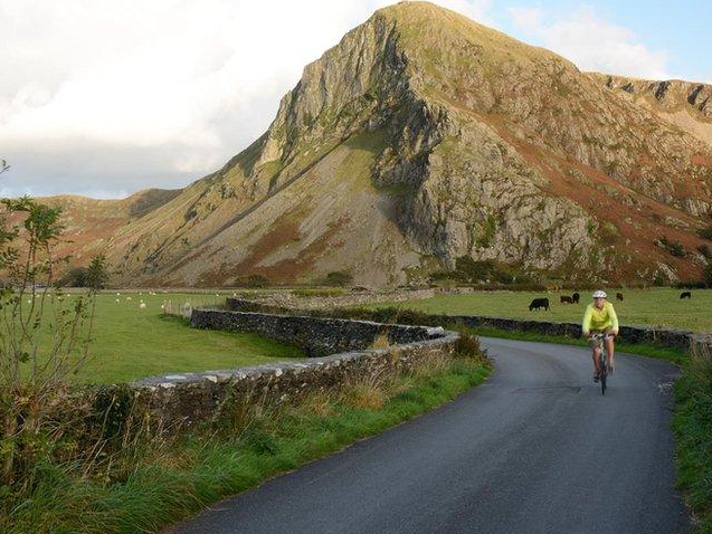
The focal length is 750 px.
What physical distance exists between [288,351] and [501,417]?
803 inches

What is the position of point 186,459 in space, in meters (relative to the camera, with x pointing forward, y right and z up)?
(9.01, -1.98, -2.26)

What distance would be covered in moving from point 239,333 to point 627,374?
23.5 m

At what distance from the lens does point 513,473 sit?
937 cm

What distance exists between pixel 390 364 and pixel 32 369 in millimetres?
10223

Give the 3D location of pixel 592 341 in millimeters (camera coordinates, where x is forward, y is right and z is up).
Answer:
(16997, 5446, -1712)

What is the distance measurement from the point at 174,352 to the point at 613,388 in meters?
17.5

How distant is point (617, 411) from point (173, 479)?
931 cm

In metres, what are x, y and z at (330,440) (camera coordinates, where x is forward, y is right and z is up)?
(11.23, -0.37, -2.57)

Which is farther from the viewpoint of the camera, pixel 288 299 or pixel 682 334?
pixel 288 299

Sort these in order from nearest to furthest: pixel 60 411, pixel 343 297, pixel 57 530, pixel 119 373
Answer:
pixel 57 530
pixel 60 411
pixel 119 373
pixel 343 297

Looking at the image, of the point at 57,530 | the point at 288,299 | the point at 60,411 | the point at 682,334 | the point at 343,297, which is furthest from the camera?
the point at 343,297

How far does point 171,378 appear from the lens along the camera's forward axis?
33.5 ft

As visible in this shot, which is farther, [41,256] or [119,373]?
[119,373]

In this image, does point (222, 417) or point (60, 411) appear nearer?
point (60, 411)

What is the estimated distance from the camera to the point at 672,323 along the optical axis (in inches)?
1470

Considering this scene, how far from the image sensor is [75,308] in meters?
7.76

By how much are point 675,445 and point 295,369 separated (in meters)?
6.13

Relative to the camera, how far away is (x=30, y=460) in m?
6.88

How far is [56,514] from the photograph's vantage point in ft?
21.9

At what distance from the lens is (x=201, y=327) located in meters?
44.5

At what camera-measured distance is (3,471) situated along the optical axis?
21.7 ft

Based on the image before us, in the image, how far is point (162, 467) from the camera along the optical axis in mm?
8317
